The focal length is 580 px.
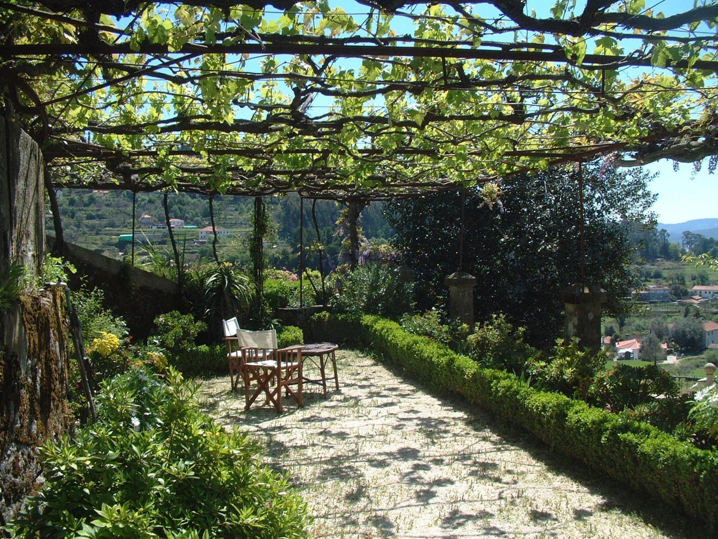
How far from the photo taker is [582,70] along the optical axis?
3648 mm

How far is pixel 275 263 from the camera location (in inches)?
610

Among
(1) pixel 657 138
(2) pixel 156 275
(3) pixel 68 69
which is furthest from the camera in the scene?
(2) pixel 156 275

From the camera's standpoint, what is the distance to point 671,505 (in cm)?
358

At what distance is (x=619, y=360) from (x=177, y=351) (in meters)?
5.60

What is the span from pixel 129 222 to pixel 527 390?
7564 mm

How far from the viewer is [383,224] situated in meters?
18.1

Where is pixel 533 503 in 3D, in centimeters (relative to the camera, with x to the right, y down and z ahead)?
(117, 156, 388)

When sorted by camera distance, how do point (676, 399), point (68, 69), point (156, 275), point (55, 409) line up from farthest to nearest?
point (156, 275), point (676, 399), point (68, 69), point (55, 409)

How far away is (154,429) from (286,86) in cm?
304

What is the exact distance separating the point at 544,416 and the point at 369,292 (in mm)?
5645

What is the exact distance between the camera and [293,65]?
150 inches

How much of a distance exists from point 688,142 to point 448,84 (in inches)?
105

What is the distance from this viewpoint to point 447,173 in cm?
725

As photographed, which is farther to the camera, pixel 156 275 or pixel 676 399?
pixel 156 275

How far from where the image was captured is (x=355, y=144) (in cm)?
553

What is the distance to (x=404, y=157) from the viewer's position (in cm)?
679

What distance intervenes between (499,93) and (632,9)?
1.94 m

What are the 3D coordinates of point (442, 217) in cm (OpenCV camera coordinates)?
(160, -100, 1115)

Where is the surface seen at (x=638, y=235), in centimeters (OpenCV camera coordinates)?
(545, -66, 1130)

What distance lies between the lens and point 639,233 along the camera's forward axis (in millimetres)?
11328

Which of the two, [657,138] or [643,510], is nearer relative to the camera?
[643,510]

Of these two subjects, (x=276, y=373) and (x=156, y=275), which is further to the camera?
(x=156, y=275)
